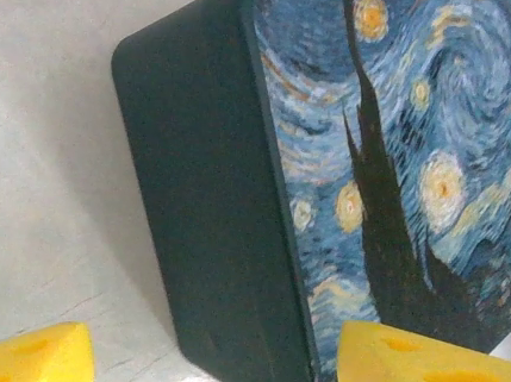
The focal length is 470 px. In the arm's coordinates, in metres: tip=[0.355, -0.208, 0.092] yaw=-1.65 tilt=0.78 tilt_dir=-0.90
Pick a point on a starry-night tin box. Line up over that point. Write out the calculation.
Starry-night tin box: at (356, 123)
Where the gripper would land: (84, 286)
Offset right in the image ≈ 0.037 m
Offset up in the image ≈ 0.047 m
Image right, in the arm's axes = (cos(yaw), sin(yaw)) = (cos(-1.65), sin(-1.65)) = (-0.079, -0.997)
Image up, in the arm's axes = (-sin(yaw), cos(yaw)) = (0.997, -0.079)
Move = offset right × image right + offset up × image up = 0.037 × (-0.079, -0.997) + 0.047 × (0.997, -0.079) = (0.044, -0.041) m
Goal = tip + move = (0.355, -0.208) + (0.044, -0.041) = (0.399, -0.249) m
Distance to move = √(0.044² + (-0.041)²) = 0.060 m
Already lined up (within 0.02 m)? 0.060 ≥ 0.02, so no
